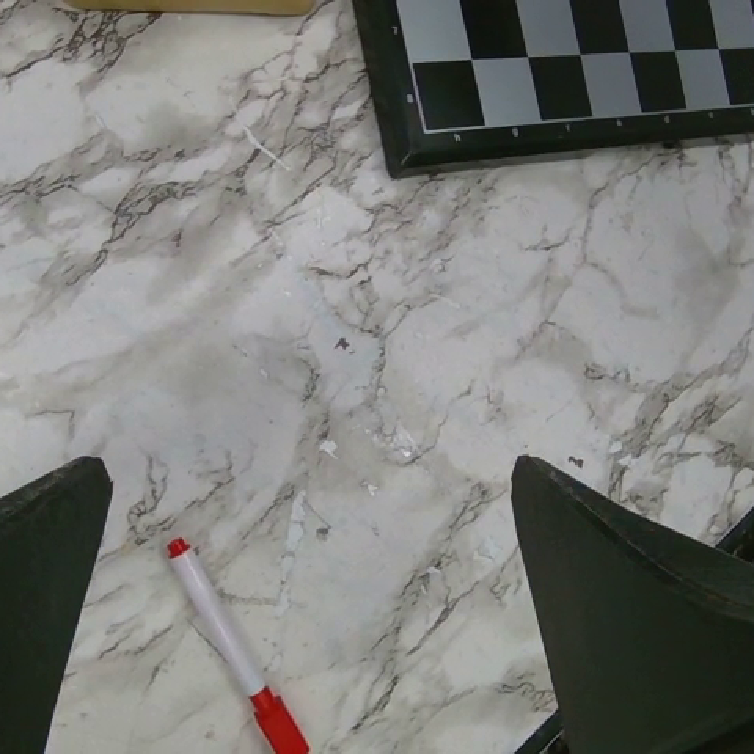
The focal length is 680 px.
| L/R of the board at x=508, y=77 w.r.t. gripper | right |
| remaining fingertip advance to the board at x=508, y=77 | 23.9 cm |
